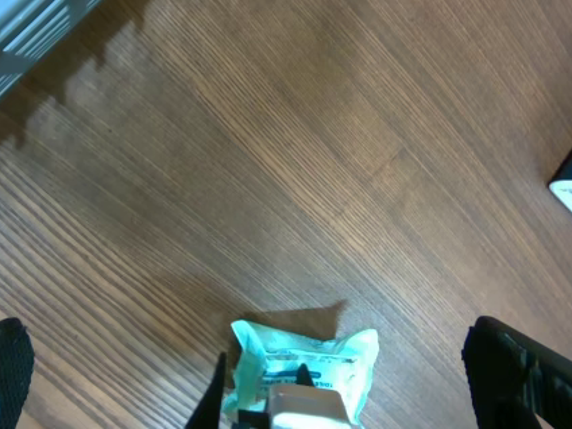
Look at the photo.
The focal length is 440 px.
To bring the tool in line with the teal packet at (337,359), nudge it right.
The forward offset of the teal packet from the gripper's fingertips along the tool axis is 7.3 inches.
In end-effector coordinates, the vertical delta from the gripper's pointing axis to the teal packet is 8.2 inches down.
